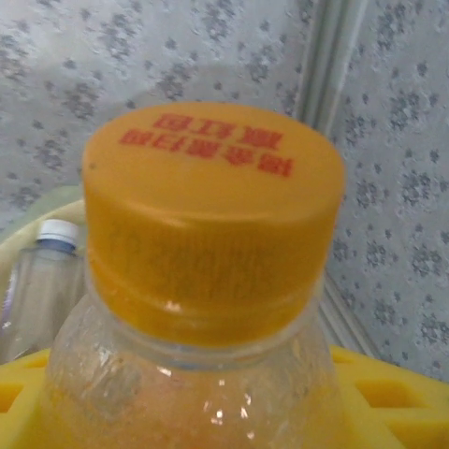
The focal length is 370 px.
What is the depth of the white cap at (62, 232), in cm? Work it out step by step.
Actual span ≈ 3.1 cm
Endpoints: (40, 228), (78, 235)
Span in the image = √((78 − 40)² + (235 − 228)²) = 39 px
Distance = focal length × actual span ÷ span in the image = 370 × 3.1 ÷ 39 = 29.4 cm
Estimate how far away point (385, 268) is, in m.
0.49
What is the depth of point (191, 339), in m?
0.06
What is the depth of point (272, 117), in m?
0.08
